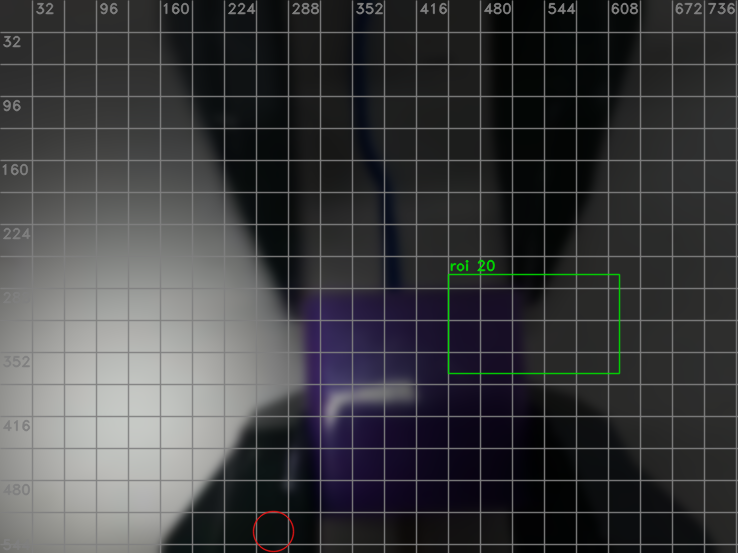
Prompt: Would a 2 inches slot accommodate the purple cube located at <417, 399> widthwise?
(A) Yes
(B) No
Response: A

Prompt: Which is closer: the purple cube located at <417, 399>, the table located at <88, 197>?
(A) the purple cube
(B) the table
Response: A

